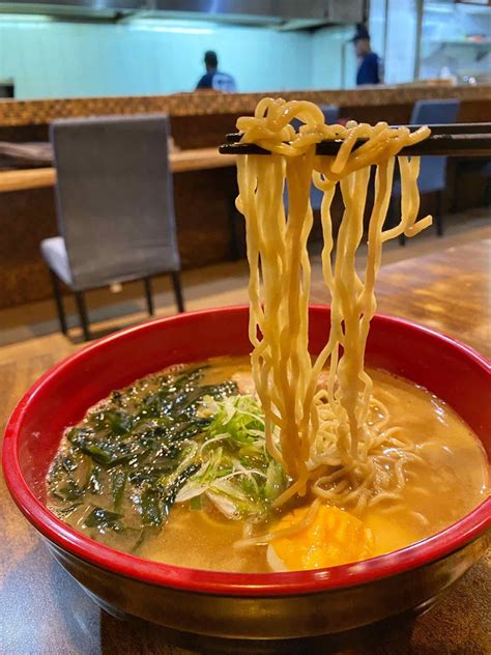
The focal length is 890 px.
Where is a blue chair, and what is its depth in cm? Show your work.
Pixel: (111, 208)
Opposite edges: (86, 339), (117, 117)
Span in the image = √((117 − 86)² + (339 − 117)²) = 224 px
Physical span ≈ 108.6 cm
Depth = focal length × physical span ÷ span in the image = 890 × 108.6 ÷ 224 = 431.5 cm
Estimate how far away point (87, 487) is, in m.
2.00
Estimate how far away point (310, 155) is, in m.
1.85
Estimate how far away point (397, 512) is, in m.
1.91
